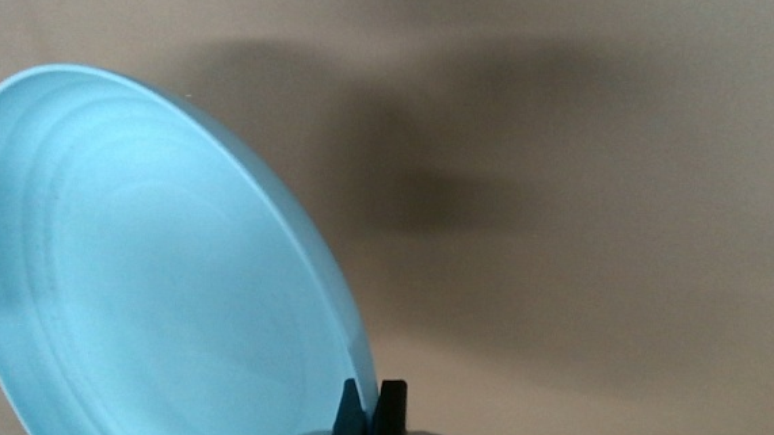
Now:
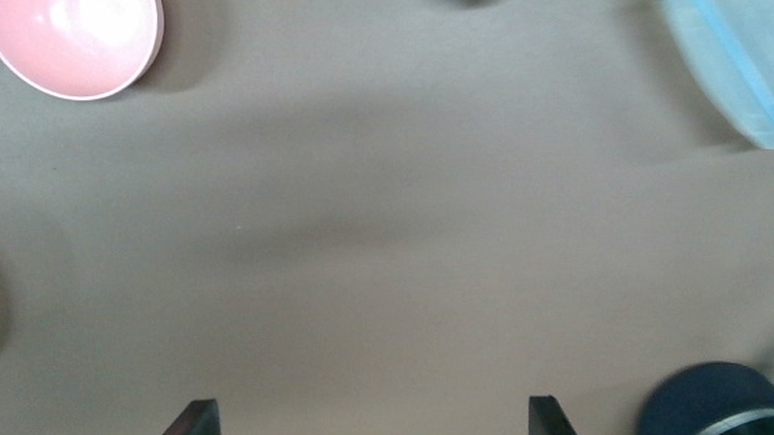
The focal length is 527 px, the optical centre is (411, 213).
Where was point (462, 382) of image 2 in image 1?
[500, 404]
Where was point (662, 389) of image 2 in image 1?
out of view
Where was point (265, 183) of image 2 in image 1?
[214, 29]
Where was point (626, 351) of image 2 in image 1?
out of view
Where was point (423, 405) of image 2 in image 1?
[437, 414]
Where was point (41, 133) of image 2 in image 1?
out of view
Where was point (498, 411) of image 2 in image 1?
out of view
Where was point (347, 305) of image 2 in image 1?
[337, 252]
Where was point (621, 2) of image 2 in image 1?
out of view
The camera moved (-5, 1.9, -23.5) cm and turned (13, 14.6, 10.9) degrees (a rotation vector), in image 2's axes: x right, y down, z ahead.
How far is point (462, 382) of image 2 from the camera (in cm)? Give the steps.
Same point in image 1: (500, 404)
Lens distortion: small
Corrected for the turn = (500, 404) rotated by (-13, -14.6, -10.9) degrees = (417, 538)
Parallax in y = 538 - 382 = 156 px
Pixels from centre = 538 - 213 = 325 px
Depth = (focal length * move down - pixels from centre * move ahead) / parallax = (527 * 1.9 - 325 * (-23.5)) / 156 = (1001.3 - (-7637.5)) / 156 = 8638.8 / 156 = 55.4 cm
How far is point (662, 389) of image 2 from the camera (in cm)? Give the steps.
Same point in image 1: out of view, so can't triangulate
Depth ~ 55.2 cm
